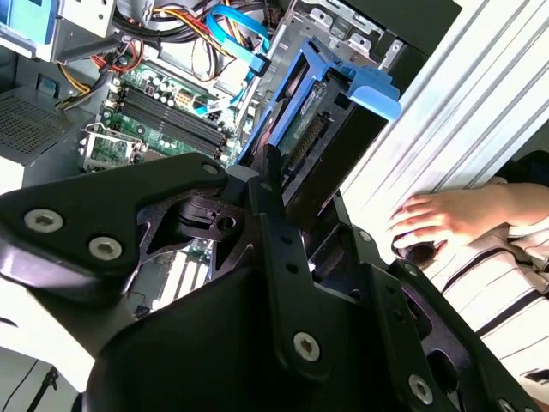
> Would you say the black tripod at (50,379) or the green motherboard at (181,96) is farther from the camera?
The black tripod, it's more distant.
